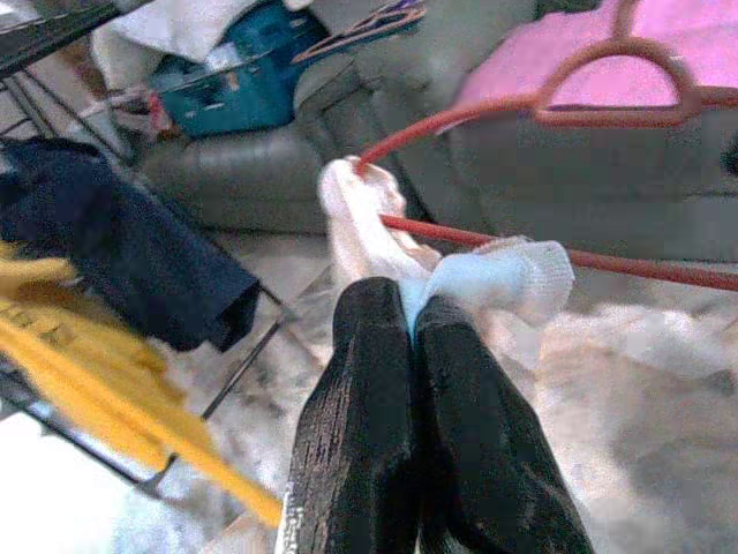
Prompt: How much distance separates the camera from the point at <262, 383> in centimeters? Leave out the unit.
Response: 119.6

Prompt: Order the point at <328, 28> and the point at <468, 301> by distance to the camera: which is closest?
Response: point at <468, 301>

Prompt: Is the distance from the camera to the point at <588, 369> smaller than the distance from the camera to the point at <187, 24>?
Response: Yes

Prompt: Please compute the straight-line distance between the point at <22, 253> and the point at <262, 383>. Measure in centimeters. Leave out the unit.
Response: 75.1

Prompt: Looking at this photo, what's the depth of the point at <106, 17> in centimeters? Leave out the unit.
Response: 63.1

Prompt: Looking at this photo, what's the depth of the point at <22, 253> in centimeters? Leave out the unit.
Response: 51.8

